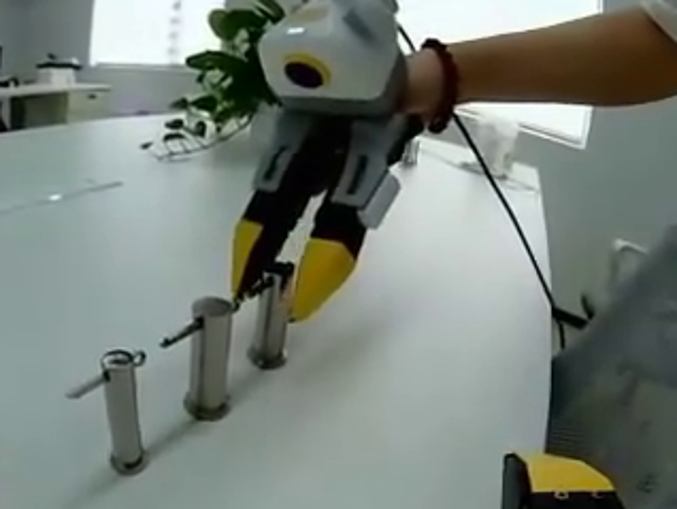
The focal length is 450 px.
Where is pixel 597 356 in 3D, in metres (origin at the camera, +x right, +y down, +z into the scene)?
(0.205, 0.075, 0.303)

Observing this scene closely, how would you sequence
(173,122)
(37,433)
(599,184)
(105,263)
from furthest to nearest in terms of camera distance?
(599,184), (173,122), (105,263), (37,433)

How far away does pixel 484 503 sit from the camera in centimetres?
20.0

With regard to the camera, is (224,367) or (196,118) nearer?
(224,367)

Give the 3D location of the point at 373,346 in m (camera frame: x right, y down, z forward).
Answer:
(0.027, 0.066, 0.322)

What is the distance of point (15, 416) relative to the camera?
17.8 centimetres

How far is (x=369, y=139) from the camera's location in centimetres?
25.9

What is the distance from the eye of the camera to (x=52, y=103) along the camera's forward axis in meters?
2.691

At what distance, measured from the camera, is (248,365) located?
27.2cm

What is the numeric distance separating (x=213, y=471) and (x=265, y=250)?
13.0cm

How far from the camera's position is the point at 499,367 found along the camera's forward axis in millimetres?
325

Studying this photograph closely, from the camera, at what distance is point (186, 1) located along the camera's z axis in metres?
2.924

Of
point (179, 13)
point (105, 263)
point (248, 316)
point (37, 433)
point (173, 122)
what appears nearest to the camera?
point (37, 433)

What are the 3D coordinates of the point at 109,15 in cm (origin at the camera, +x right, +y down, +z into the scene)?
(-196.0, -221.8, 328.6)

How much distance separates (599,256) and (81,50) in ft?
14.867

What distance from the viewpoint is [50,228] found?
1.300 feet

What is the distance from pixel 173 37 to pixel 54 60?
44.87 inches

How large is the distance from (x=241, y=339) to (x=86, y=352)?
104 millimetres

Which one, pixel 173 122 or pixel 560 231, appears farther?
pixel 560 231

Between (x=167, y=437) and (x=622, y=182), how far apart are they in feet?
8.206

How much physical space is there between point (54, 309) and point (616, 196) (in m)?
2.513

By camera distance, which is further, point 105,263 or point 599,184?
point 599,184

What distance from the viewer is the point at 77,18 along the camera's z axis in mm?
3427
